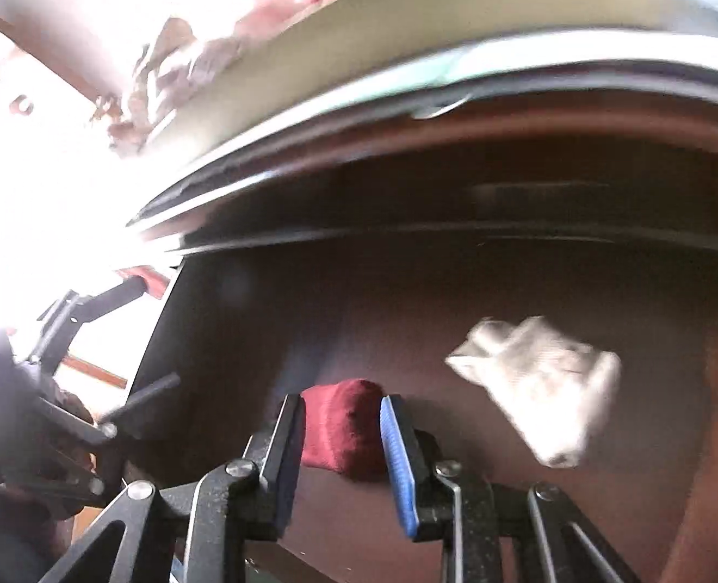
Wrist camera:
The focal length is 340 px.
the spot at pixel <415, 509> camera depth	6.6 centimetres
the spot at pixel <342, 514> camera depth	13.7 centimetres
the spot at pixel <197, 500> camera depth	5.7 centimetres
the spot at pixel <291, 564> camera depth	13.2 centimetres
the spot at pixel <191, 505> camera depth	6.1 centimetres
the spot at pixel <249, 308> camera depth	24.6 centimetres
